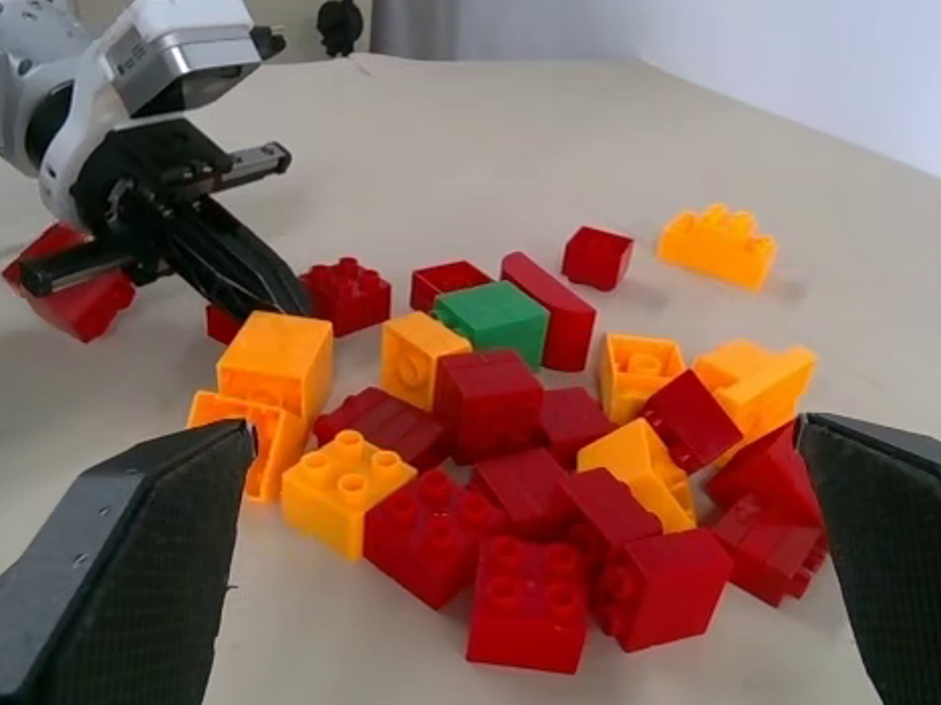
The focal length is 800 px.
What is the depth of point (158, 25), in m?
0.262
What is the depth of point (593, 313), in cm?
33.9
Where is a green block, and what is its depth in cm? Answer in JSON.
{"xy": [492, 315], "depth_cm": 32.0}
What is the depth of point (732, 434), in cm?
27.5
